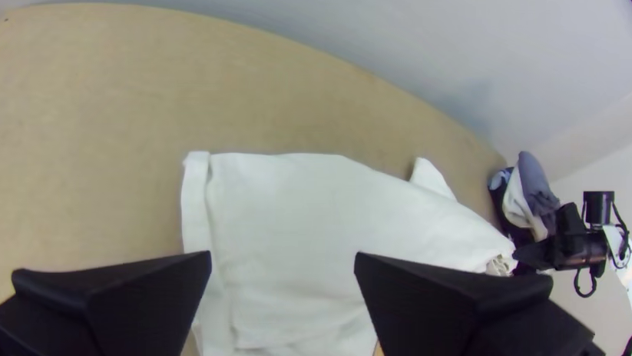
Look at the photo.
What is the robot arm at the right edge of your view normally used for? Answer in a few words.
Gripping and moving objects

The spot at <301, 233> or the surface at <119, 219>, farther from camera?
spot at <301, 233>

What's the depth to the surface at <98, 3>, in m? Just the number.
0.197

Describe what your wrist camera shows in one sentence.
A piece of white fabric lies spread on a tan surface below two dark gripper fingers, with another robot arm and a pile of cloth at the right.

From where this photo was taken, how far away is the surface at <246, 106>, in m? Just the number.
0.256

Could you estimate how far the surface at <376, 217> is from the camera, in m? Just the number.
0.242

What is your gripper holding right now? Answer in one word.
Nothing

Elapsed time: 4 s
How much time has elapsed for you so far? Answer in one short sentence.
4 seconds have elapsed.

